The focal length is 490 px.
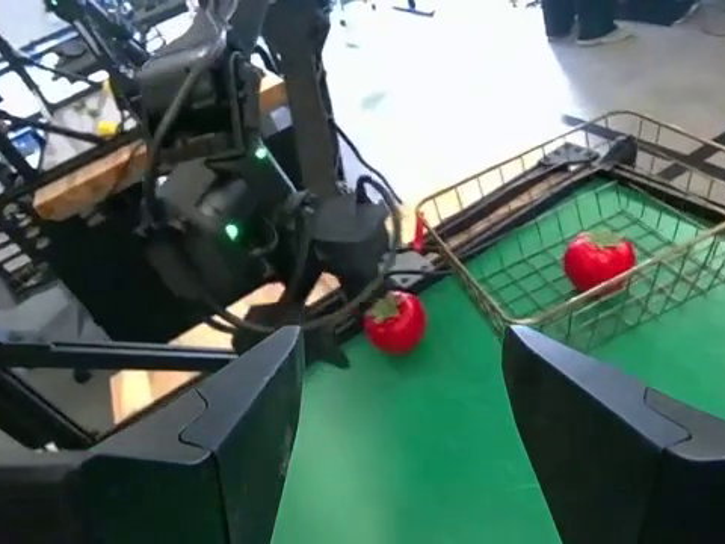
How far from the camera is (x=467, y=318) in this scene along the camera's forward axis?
57.8 cm

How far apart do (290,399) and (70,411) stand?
0.534 m

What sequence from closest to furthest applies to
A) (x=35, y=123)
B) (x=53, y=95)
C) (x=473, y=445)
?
(x=473, y=445) → (x=35, y=123) → (x=53, y=95)

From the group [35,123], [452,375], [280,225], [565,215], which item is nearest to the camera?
[280,225]

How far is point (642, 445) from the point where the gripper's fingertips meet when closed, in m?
0.052

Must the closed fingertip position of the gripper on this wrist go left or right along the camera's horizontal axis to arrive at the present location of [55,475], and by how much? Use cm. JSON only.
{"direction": "left", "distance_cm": 3.4}

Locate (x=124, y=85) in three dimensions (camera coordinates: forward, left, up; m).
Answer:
(1.442, 0.697, 0.548)

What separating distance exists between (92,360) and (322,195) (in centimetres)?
27.8

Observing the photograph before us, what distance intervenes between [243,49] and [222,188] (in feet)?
0.381

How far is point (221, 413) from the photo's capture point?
6.7 cm

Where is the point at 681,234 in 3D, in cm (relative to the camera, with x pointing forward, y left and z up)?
(56.6, -37.6, 4.4)

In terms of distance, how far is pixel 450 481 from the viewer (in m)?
0.445

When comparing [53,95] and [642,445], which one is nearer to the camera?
[642,445]

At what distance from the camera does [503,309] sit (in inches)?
22.56

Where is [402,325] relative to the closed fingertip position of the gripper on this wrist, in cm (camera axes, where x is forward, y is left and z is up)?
(42.3, -3.1, -3.9)

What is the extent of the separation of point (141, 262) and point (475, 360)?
51.59 inches

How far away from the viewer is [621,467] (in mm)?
67

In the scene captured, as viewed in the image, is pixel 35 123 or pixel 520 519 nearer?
pixel 520 519

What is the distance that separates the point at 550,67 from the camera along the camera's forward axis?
3.124 m

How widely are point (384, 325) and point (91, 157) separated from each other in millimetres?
1319

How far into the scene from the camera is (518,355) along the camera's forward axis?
0.324ft

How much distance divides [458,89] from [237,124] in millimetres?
3151

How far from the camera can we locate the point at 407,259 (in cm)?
65.4

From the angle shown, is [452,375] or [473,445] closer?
[473,445]

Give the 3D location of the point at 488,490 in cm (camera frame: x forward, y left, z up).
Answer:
(42.7, -11.1, -19.1)

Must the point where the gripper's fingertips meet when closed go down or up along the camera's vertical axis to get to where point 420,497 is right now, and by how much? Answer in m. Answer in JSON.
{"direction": "down", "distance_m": 0.186}

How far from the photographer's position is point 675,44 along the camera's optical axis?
2846mm
